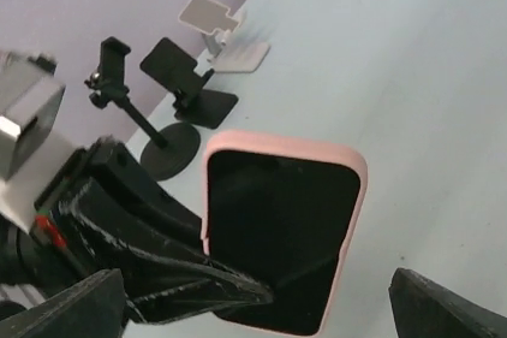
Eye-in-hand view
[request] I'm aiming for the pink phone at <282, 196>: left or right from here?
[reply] right
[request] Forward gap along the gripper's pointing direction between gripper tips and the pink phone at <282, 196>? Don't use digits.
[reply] seven centimetres
